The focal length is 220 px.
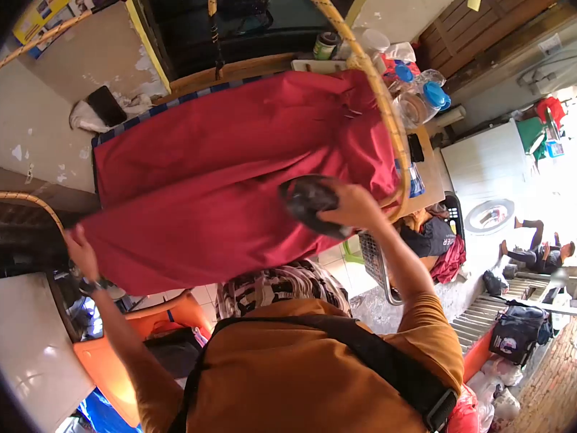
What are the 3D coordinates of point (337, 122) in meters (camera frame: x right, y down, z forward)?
(0.139, -0.269, 0.590)

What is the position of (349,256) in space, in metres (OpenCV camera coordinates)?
(0.375, 0.249, 1.336)

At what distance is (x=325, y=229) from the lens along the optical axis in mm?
523

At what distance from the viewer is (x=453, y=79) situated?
98.8cm

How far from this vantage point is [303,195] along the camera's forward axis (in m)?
0.394

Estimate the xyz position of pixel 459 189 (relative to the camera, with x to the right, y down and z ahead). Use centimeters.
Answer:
(138.6, -20.9, 140.3)

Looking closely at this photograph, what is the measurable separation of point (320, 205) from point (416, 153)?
1.693 ft

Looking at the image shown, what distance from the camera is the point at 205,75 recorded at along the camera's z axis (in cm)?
58.7

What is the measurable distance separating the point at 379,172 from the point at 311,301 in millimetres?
411

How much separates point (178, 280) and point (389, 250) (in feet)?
1.798

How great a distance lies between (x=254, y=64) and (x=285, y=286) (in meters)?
0.646

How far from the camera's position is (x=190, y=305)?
0.819 meters

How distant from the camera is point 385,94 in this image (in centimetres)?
33.6

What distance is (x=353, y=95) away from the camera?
0.593 metres

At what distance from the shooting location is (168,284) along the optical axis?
0.564m

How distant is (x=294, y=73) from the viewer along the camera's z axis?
0.600 meters
